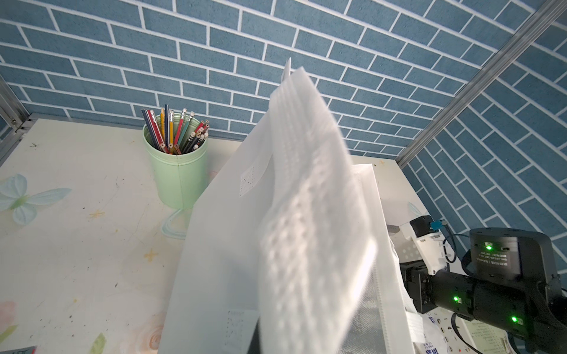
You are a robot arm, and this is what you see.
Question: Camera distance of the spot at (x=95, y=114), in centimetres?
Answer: Roughly 51.5 cm from the viewpoint.

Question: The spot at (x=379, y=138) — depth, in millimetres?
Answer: It's roughly 739 mm from the lens.

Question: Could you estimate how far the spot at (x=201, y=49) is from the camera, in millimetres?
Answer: About 441 mm.

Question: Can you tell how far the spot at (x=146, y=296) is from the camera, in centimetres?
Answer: The camera is 33.5 cm from the spot at (x=146, y=296).

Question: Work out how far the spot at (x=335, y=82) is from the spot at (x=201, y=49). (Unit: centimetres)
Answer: Straight line: 34.7 cm.

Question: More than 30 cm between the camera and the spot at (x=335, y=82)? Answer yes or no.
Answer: yes

